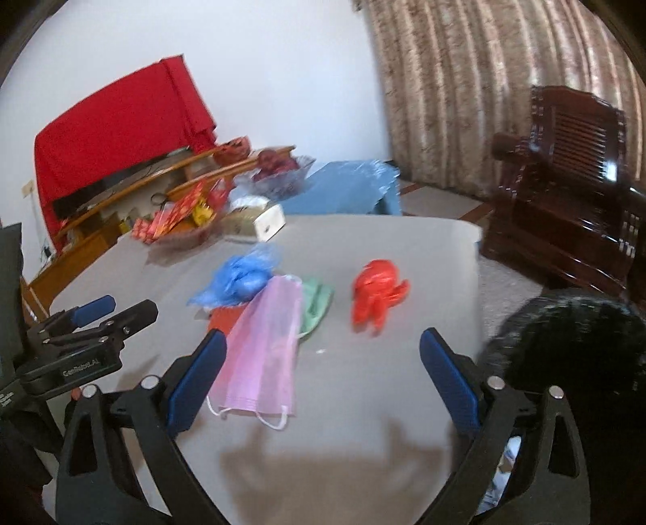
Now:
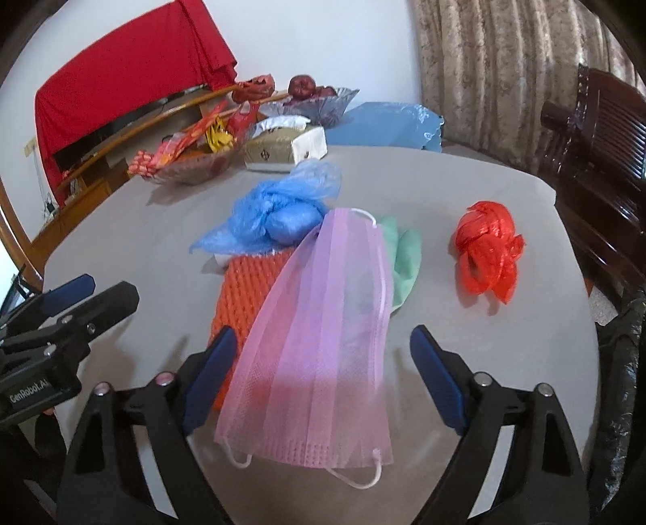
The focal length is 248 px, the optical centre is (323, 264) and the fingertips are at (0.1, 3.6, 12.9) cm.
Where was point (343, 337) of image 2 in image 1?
[268, 349]
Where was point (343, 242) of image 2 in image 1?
[274, 298]
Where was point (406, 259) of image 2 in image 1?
[317, 304]
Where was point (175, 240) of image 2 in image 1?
[172, 296]
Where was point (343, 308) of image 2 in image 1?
[269, 334]
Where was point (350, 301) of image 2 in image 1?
[274, 331]
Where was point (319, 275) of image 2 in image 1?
[260, 317]
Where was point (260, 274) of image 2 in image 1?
[231, 318]
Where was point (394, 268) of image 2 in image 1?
[308, 311]
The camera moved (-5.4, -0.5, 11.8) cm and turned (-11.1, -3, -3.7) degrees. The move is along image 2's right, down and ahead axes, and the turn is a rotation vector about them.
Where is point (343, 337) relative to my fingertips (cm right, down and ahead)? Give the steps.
Same point in image 1: (268, 349)
Lens distortion: too large to triangulate
Depth ≈ 12.0 cm
Right of the camera = (x − centre x) × depth ÷ focal length = (343 − 323) × 12.0 ÷ 248 = 1.0 cm
Down from the camera = (y − centre y) × depth ÷ focal length = (337 − 264) × 12.0 ÷ 248 = 3.5 cm
From the fingertips = (right, down, depth) − fingertips = (1.0, 3.5, 12.0) − (0.1, 3.6, 12.9) = (0.9, -0.1, -0.9) cm
Is that point where the fingertips would close? yes
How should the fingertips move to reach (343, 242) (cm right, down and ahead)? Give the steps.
Same point in image 1: (274, 298)
Lens distortion: small
Corrected for the turn = (274, 298) rotated by (11.1, 3, 3.7) degrees = (287, 247)
Disparity in x = 287 − 343 = -56 px
Pixels from centre = 287 − 323 = -36 px
Depth = (focal length × move right − pixels from centre × move ahead) ÷ disparity = (248 × (-5.4) − (-36) × 11.8) ÷ (-56) = (-1339.2 − (-424.8)) ÷ (-56) = -914.4 ÷ (-56) = 16.3 cm
Right of the camera = (x − centre x) × depth ÷ focal length = (343 − 323) × 16.3 ÷ 248 = 1.3 cm
Down from the camera = (y − centre y) × depth ÷ focal length = (242 − 264) × 16.3 ÷ 248 = -1.4 cm
From the fingertips = (right, down, depth) − fingertips = (1.3, -1.4, 16.3) − (0.1, 3.6, 12.9) = (1.2, -5.0, 3.4) cm
Is that point where the fingertips would close? no
